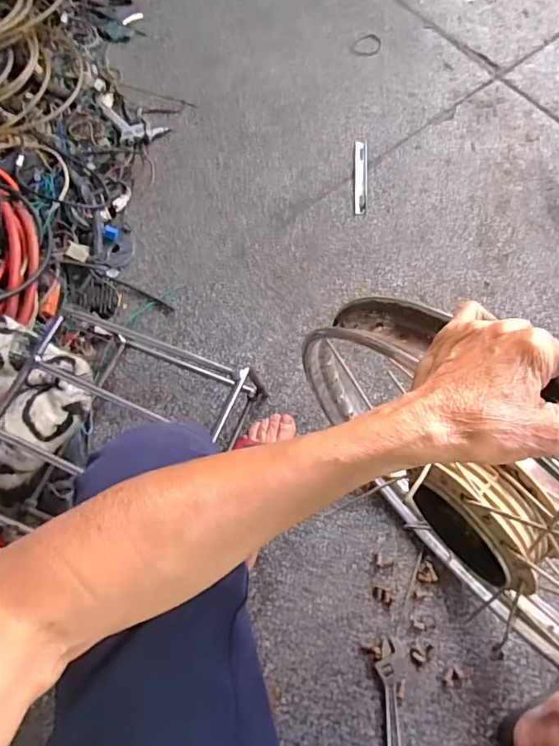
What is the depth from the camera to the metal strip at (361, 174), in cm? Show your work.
Opposite edges: (360, 141), (360, 215)
Actual span across the line of sight ≈ 14.1 cm
Apparent span = 215 − 141 = 74 px
Focal length ≈ 480 px
Depth = focal length × actual span ÷ apparent span = 480 × 14.1 ÷ 74 = 91.5 cm
